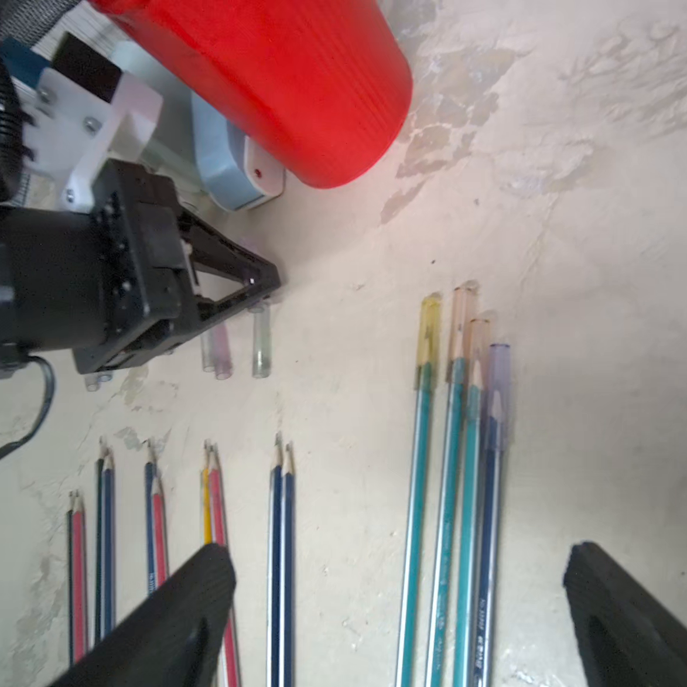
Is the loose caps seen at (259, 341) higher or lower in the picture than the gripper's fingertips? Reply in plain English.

In the picture, the loose caps seen at (259, 341) appears higher than the gripper's fingertips.

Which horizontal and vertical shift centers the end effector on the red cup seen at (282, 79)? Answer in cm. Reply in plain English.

6.3 centimeters to the left and 11.3 centimeters up in the gripper frame.

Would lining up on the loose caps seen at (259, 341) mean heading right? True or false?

false

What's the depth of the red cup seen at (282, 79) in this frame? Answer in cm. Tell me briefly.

That's 20.7 centimeters.

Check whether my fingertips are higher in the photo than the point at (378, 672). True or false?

True.

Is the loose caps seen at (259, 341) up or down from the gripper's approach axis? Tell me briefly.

Go down.

